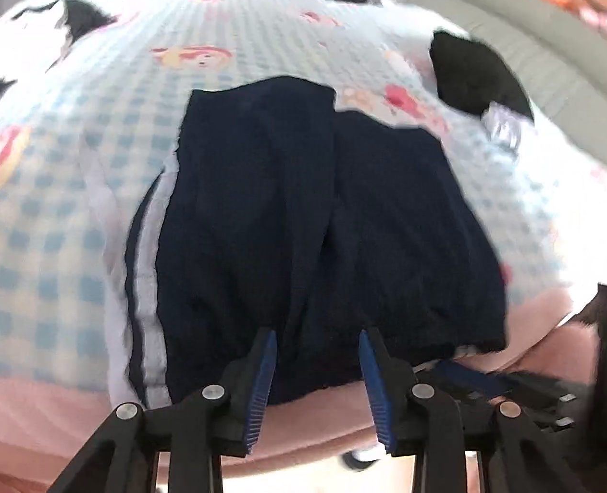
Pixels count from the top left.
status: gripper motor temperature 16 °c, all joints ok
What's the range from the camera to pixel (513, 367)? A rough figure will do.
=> 19 cm
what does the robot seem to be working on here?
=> folding a piece of clothing
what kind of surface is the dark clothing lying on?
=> a bed with a patterned sheet
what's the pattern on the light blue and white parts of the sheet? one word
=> checkered
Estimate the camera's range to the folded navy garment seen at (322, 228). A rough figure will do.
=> 17 cm
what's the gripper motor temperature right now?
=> the gripper motor is at 16 °c.
